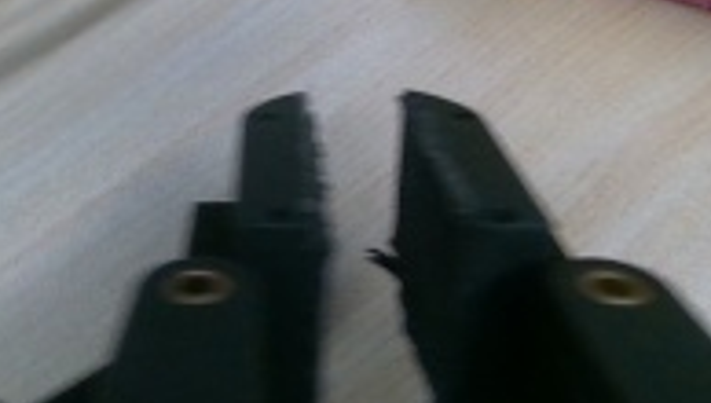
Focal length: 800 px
- Distance from camera to point (207, 108): does it exceed 3 in? Reply YES or NO.
- YES
- Estimate how far from the lens point (86, 126) is.
- 5.0 in
- How far back from the lens is point (635, 287)?
- 2.9 in
- Calculate the distance from point (529, 100) to point (635, 287).
- 2.8 in
- In this photo, does point (71, 23) lie less than 7 in from the point the shot was taken from? Reply YES or NO.
- YES
- distance from point (610, 130) to point (86, 126)?
- 3.5 in
